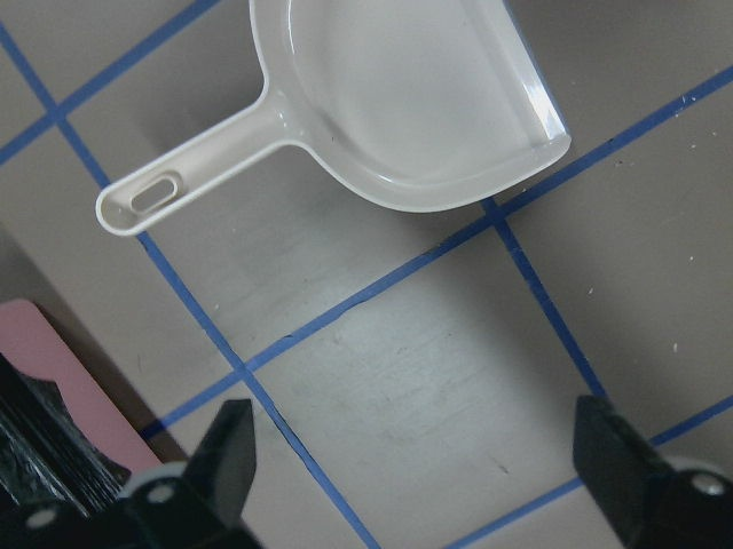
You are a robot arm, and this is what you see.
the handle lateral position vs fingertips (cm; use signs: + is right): -14.5
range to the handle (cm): 32.8
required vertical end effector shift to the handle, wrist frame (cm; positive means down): -5.5
